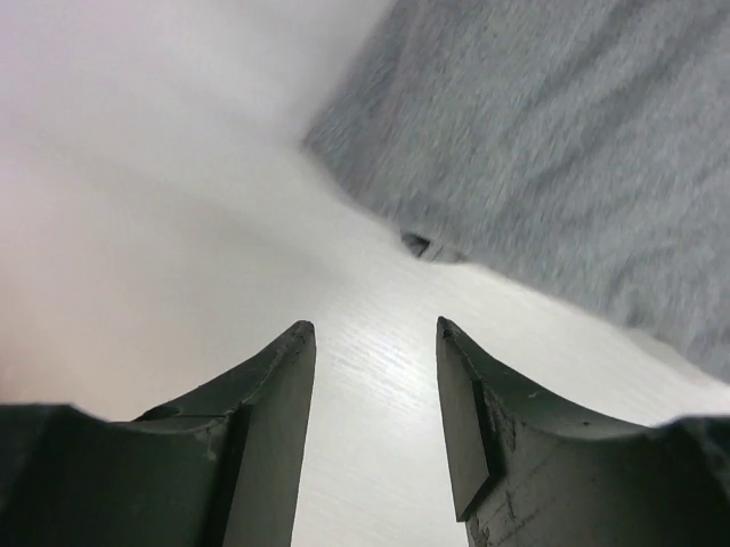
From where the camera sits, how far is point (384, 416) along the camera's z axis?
25.3 centimetres

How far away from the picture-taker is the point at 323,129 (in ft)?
0.670

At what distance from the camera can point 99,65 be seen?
0.201 meters

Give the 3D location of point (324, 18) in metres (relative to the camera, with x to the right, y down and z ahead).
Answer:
(-0.020, -0.110, 0.189)

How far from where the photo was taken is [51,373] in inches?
10.10

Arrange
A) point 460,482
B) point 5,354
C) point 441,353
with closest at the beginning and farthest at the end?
point 460,482 → point 441,353 → point 5,354

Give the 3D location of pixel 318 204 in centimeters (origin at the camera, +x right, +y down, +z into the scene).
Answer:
(-2.5, -3.4, 21.6)

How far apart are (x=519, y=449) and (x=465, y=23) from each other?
182 millimetres

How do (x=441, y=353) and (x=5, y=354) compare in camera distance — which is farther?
(x=5, y=354)

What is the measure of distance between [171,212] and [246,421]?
17.6cm

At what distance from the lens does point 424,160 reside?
0.676 feet

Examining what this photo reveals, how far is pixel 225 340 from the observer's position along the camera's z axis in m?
0.243

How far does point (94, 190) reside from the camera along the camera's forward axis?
0.722 ft

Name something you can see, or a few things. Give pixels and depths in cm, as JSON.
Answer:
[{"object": "t-shirt", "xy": [548, 149], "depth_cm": 20.1}]

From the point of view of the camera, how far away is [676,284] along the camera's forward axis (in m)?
0.218

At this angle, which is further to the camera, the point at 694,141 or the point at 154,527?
the point at 694,141

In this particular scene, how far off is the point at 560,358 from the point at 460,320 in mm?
58

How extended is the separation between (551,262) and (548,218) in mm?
22
